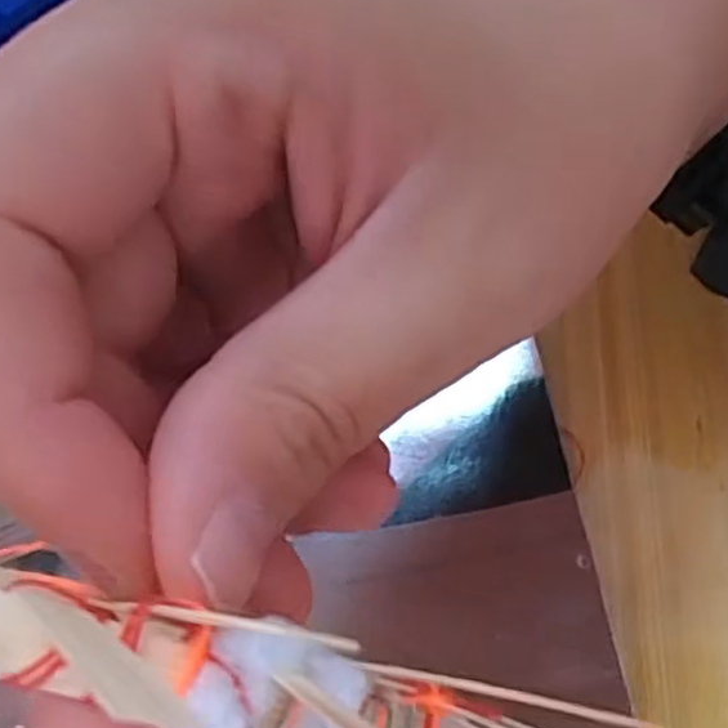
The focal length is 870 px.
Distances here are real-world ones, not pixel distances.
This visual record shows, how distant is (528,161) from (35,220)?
6.0 cm

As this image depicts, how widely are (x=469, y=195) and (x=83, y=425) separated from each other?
0.054 m

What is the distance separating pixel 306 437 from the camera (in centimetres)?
10.3

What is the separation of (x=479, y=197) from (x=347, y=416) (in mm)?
32

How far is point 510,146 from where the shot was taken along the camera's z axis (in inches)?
4.42

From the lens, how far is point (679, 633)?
22.3 cm

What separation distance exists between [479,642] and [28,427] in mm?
167

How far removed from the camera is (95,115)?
0.304ft

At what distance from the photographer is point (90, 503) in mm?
90

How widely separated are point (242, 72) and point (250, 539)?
50mm

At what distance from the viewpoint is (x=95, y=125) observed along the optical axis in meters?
0.093

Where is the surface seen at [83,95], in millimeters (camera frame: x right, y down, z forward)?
(-28, -26, 92)

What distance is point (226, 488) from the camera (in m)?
0.096

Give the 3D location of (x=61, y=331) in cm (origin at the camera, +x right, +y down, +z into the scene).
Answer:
(-3.1, -0.3, 9.1)

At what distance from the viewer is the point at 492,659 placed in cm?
22.4

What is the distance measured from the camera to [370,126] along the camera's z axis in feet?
0.345

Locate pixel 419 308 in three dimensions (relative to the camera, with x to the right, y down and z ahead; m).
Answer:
(0.007, -0.007, 0.110)
